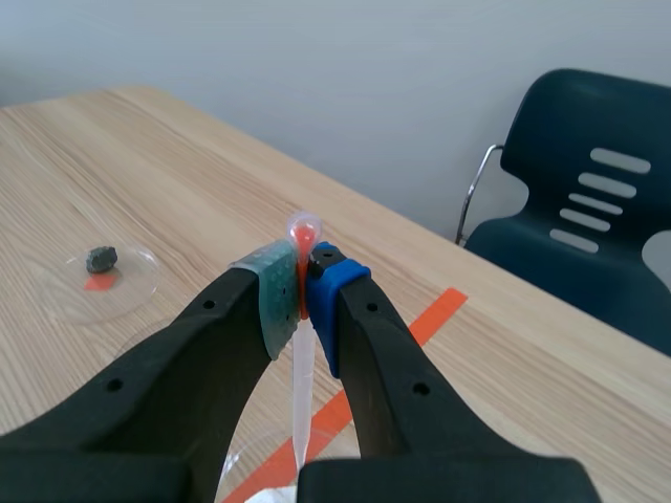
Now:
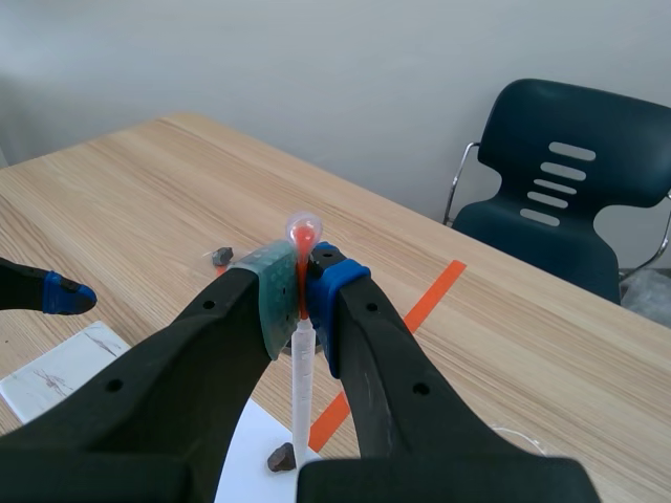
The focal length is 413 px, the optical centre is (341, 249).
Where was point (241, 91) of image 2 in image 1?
[224, 73]
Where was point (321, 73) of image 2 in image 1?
[317, 55]
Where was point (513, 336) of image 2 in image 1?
[534, 423]
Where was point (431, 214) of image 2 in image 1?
[442, 230]
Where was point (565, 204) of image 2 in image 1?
[607, 227]
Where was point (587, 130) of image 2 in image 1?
[641, 134]
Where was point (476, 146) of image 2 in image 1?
[499, 149]
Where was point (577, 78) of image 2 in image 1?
[630, 69]
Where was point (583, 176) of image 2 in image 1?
[632, 192]
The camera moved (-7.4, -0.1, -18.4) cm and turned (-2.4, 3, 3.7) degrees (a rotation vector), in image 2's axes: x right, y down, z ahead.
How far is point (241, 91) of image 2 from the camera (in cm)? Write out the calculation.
Same point in image 1: (224, 73)
Lens distortion: small
With the camera's turn undone = (224, 73) rotated by (2.4, -3, -3.7) degrees = (186, 58)
Disparity in x = 186 - 241 = -55 px
Pixels from centre = 186 - 341 = -155 px
Depth = (focal length * move right - pixels from centre * move ahead) / disparity = (413 * (-7.4) - (-155) * (-18.4)) / (-55) = (-3056.2 - 2852) / (-55) = -5908.2 / (-55) = 107.4 cm
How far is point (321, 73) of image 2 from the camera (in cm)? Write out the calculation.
Same point in image 1: (317, 55)
Lens distortion: small
With the camera's turn undone = (317, 55) rotated by (2.4, -3, -3.7) degrees = (281, 35)
Disparity in x = 281 - 321 = -40 px
Pixels from centre = 281 - 341 = -60 px
Depth = (focal length * move right - pixels from centre * move ahead) / disparity = (413 * (-7.4) - (-60) * (-18.4)) / (-40) = (-3056.2 - 1104) / (-40) = -4160.2 / (-40) = 104.0 cm
